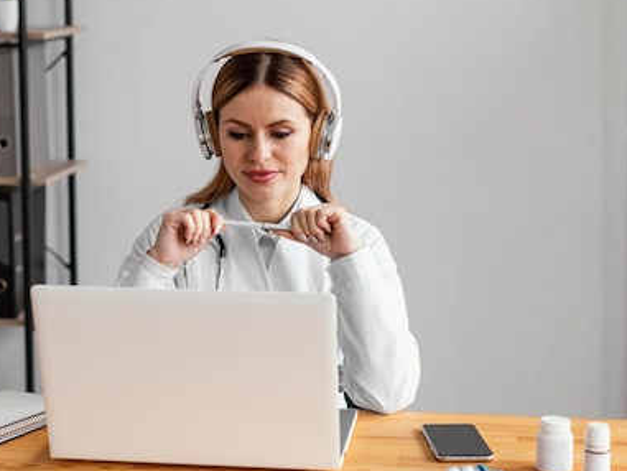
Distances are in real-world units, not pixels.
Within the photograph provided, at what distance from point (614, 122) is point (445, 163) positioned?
0.46 metres

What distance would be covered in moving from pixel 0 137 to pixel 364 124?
98 cm

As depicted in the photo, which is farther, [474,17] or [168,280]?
[474,17]

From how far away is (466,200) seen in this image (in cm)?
370

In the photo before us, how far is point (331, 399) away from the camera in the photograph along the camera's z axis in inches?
71.9

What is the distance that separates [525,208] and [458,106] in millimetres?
336

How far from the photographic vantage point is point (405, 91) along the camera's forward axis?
12.0 ft

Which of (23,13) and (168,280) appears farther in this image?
(23,13)

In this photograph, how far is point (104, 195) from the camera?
3.83 m

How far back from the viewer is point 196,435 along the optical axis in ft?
6.17

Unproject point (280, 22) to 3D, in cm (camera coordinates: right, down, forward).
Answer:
(-9, -59, 368)

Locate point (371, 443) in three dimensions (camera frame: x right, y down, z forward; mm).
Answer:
(87, 315, 2037)

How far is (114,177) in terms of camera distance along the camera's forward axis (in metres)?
3.82

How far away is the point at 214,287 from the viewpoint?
2.41 meters

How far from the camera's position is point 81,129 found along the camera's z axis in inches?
150

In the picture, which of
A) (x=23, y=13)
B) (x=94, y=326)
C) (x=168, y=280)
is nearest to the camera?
(x=94, y=326)

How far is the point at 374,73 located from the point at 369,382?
1616 mm

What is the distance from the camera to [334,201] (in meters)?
2.52

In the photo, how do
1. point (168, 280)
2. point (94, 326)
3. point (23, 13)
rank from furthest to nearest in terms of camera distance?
1. point (23, 13)
2. point (168, 280)
3. point (94, 326)

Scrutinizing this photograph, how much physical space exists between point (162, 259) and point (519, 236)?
166 cm

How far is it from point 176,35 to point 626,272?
4.58 ft

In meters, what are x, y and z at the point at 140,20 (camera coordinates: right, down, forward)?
(-0.48, -0.60, 3.72)

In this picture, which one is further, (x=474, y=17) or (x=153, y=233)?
(x=474, y=17)
